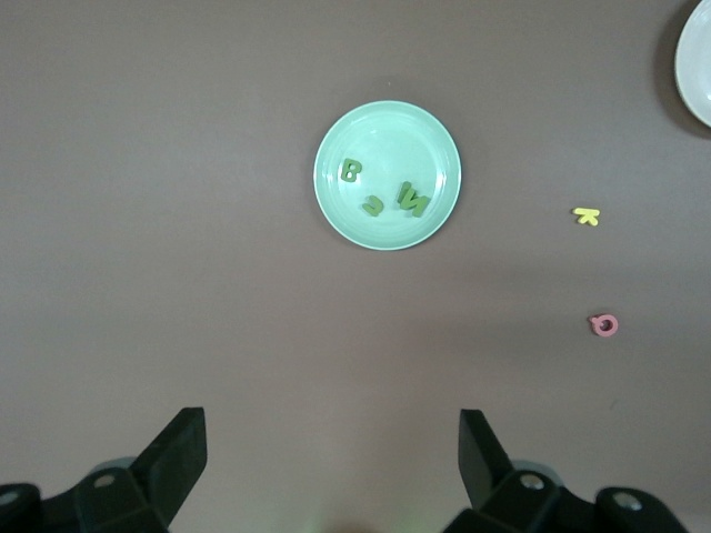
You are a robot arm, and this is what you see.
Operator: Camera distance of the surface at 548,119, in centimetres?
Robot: About 58.4cm.
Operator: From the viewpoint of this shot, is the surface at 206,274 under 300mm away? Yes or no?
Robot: No.
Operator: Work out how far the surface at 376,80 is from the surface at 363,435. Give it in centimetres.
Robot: About 52.4cm.
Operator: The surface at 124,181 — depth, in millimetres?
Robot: About 630mm.
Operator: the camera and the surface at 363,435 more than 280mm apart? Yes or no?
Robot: Yes.
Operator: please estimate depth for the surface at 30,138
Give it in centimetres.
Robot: About 62.8cm.
